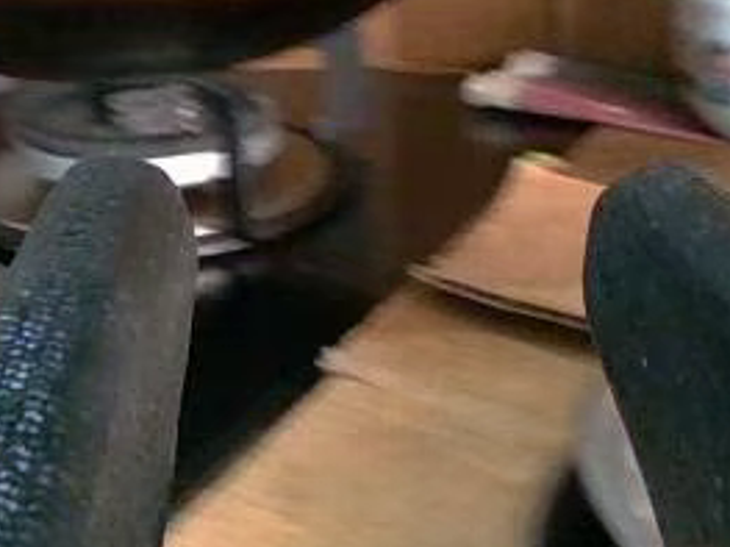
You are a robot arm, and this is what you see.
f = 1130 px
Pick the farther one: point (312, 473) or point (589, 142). Point (589, 142)
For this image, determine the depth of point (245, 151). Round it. About 0.49 meters
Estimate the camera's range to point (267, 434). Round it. About 0.34 meters
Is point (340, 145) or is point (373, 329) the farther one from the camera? Point (340, 145)
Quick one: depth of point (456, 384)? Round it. About 0.36 meters
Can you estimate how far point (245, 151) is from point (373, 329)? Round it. About 0.13 meters
